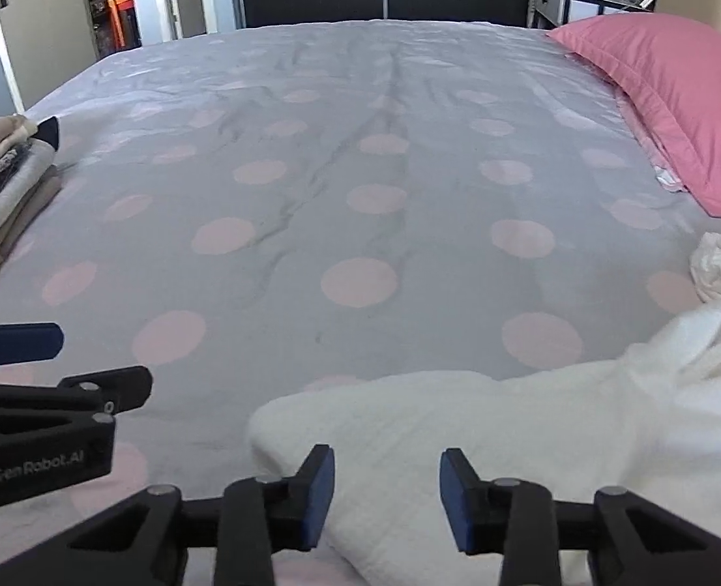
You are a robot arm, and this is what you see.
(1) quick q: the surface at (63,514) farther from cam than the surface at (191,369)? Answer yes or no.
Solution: No
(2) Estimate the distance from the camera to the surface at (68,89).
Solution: 118.4 centimeters
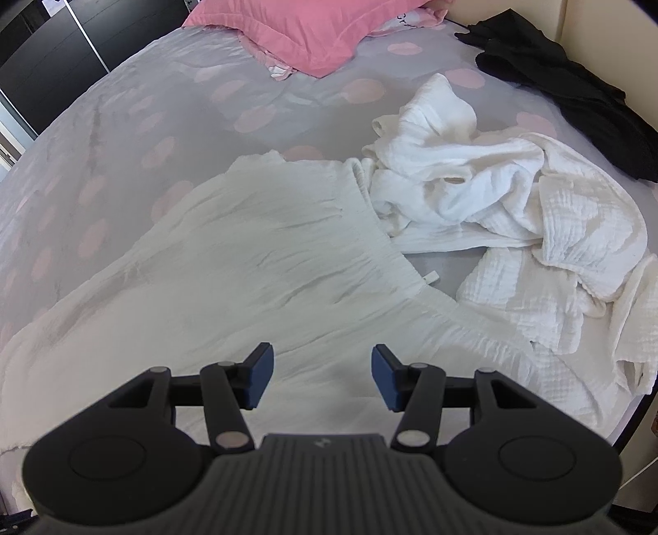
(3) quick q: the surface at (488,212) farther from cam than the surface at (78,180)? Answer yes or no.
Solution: No
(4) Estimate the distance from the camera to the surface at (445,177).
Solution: 23.3 centimeters
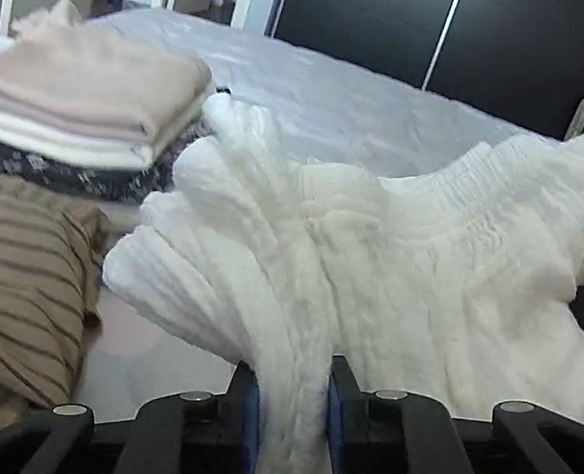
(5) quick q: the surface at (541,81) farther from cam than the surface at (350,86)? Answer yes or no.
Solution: Yes
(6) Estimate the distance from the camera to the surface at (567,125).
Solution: 242.1 centimeters
